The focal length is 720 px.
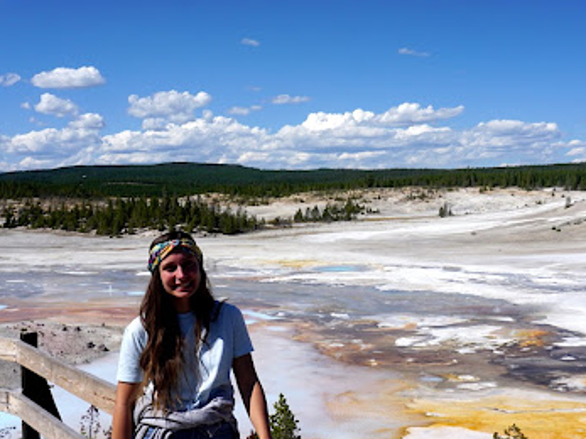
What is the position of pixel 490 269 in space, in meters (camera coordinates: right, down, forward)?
(6.78, 1.71, 24.50)

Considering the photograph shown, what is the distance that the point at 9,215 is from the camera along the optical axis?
50580 mm

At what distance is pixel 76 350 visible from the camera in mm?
14064

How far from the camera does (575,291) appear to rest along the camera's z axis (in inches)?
771

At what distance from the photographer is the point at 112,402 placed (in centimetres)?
387

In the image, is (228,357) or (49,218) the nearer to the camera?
(228,357)

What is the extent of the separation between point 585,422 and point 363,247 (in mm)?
23932

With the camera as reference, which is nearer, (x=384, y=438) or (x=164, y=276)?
(x=164, y=276)

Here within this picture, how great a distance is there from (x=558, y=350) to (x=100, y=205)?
51352 mm

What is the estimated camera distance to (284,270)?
26.1m

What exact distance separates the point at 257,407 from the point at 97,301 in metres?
17.5

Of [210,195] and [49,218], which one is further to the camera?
[210,195]

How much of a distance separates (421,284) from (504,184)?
176 ft

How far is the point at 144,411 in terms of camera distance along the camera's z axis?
326 centimetres

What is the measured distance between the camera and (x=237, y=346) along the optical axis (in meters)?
3.34

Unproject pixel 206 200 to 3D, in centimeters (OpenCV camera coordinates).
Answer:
(-821, -189, 6971)

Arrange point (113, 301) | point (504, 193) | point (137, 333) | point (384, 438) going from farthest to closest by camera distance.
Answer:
point (504, 193)
point (113, 301)
point (384, 438)
point (137, 333)

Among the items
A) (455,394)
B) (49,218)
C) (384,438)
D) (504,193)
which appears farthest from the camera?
(504,193)

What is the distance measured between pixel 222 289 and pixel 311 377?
9732 millimetres

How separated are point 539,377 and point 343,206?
46.0m

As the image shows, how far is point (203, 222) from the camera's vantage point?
45.0m

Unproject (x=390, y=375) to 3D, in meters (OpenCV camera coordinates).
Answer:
(1.67, 2.65, 12.32)

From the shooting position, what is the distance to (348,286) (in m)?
22.3
